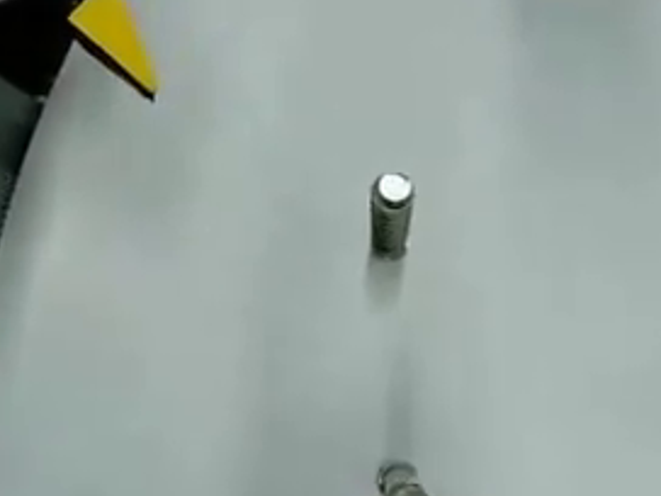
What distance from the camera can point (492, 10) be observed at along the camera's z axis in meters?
0.280

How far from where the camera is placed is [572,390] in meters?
0.202

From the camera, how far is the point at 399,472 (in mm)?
194

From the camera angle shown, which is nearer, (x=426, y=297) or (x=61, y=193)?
(x=426, y=297)

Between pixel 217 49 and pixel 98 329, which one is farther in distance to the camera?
pixel 217 49

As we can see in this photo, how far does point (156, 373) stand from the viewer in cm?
21.8

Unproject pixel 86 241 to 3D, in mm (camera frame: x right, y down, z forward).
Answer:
(-126, -6, 244)

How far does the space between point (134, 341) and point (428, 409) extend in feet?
0.447

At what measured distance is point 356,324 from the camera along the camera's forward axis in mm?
220

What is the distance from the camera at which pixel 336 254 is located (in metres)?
0.232

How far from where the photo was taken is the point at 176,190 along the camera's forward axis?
24.9 cm

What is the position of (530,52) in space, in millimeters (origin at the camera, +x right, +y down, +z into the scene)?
(112, -116, 267)

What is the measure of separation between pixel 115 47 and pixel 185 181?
94 millimetres

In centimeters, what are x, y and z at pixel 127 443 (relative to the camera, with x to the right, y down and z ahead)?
(-9.4, 8.5, 20.8)

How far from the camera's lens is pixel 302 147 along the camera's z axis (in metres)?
0.252

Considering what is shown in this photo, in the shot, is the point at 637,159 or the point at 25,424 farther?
the point at 637,159

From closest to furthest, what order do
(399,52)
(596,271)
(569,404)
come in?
(569,404)
(596,271)
(399,52)

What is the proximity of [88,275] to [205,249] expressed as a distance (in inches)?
2.51

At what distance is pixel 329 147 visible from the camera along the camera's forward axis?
25.1 cm

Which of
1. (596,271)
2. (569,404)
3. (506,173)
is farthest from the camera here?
(506,173)

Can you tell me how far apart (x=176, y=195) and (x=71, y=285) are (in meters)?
0.070

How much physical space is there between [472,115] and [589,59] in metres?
0.091

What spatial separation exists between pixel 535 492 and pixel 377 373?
87mm
